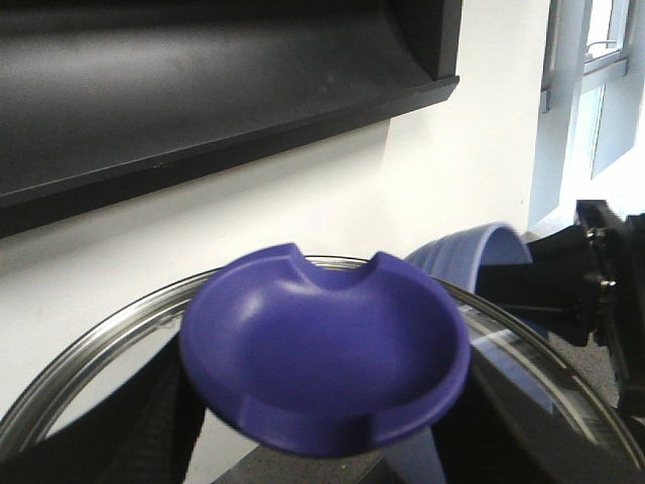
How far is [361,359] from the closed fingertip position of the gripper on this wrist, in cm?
1.8

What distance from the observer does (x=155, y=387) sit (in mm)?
92

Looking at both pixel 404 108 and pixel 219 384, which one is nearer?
pixel 219 384

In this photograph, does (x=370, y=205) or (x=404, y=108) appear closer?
(x=404, y=108)

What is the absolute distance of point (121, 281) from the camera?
0.341 meters

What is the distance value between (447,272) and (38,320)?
246 mm

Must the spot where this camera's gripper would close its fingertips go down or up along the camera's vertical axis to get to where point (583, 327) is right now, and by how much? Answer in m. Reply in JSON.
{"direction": "down", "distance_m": 0.027}

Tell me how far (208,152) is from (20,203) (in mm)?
102

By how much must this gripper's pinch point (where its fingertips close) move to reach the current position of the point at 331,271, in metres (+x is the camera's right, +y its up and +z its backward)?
(0.002, 0.021, -0.004)

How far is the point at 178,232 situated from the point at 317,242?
0.156 m

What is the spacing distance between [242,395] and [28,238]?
0.265 meters

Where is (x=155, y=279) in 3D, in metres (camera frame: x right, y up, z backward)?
(-0.121, -0.042, -0.359)

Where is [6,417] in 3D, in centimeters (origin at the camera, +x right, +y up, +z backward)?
(-8.6, -5.3, -13.7)

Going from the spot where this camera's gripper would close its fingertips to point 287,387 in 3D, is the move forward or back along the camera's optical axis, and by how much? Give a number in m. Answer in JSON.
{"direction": "back", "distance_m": 0.022}

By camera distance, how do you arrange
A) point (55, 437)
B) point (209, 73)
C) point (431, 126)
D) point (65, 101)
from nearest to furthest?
point (55, 437), point (65, 101), point (209, 73), point (431, 126)

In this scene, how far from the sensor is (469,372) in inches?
4.02

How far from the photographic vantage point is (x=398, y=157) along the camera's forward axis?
0.557 m

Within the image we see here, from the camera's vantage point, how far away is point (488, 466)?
0.313 ft

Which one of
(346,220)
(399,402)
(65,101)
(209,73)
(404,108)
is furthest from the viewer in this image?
(346,220)

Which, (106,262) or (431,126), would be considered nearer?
(106,262)

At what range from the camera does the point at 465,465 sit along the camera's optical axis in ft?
0.346

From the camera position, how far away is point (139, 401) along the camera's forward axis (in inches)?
3.38

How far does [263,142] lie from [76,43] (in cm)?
11.8

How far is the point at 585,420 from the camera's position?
7.8 centimetres

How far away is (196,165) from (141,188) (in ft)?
0.113

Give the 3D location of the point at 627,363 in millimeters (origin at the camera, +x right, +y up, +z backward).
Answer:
(155, -72, -256)

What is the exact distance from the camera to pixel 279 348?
102 millimetres
